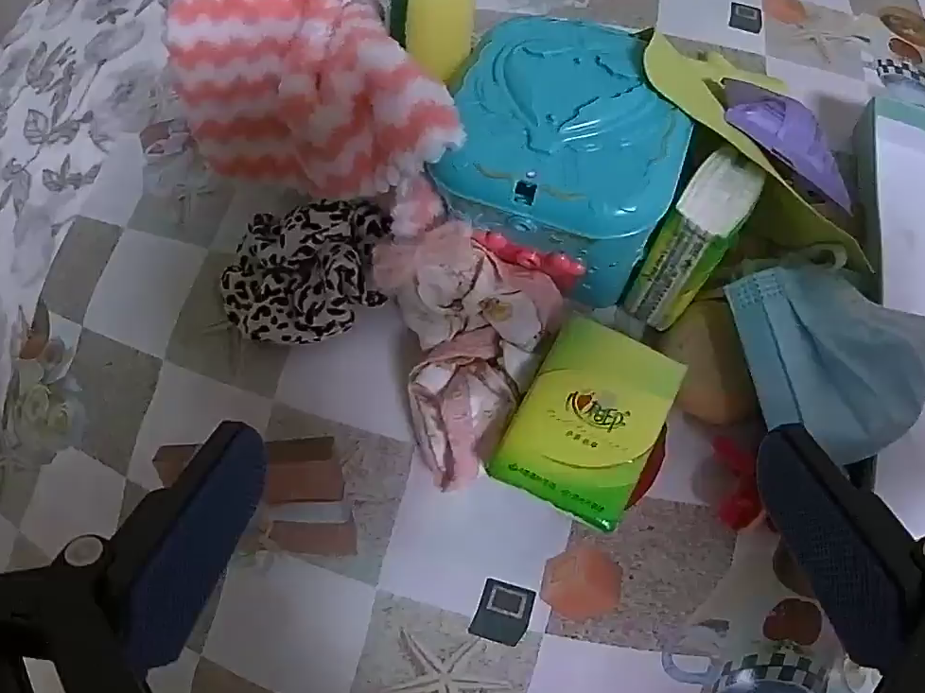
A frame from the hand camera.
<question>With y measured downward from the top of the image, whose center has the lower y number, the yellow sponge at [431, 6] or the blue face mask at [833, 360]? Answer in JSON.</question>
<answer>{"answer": "the yellow sponge"}</answer>
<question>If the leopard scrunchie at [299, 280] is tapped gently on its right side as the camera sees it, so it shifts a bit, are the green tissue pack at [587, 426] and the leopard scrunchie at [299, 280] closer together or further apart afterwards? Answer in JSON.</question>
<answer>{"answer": "further apart"}</answer>
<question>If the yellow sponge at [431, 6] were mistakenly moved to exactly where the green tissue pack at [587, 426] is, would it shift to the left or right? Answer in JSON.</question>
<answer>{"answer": "right"}</answer>
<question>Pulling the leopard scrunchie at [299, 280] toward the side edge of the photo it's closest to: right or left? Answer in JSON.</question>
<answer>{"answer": "left"}</answer>
